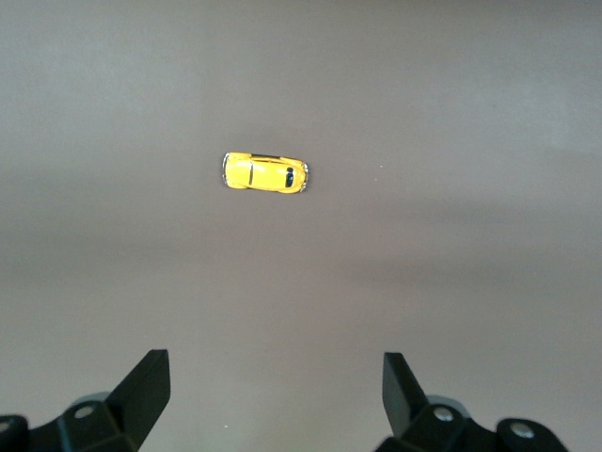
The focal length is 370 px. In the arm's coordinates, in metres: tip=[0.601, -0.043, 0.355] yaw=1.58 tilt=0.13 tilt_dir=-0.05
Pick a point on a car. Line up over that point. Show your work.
Car: pixel (283, 174)
Spot straight below the gripper: (294, 209)
Offset right in the image ≈ -0.013 m
Offset up in the image ≈ 0.051 m
Image right, in the arm's axes = (cos(yaw), sin(yaw)) = (cos(1.58), sin(1.58)) = (-0.009, 1.000)
Image up, in the arm's axes = (-sin(yaw), cos(yaw)) = (-1.000, -0.009)
Move = offset right × image right + offset up × image up = -0.013 × (-0.009, 1.000) + 0.051 × (-1.000, -0.009) = (-0.051, -0.013) m
Goal = tip + move = (0.601, -0.043) + (-0.051, -0.013) = (0.550, -0.056) m
Length of the move = √((-0.051)² + (-0.013)²) = 0.053 m
Lined up before moving (within 0.02 m)? 0.053 ≥ 0.02, so no
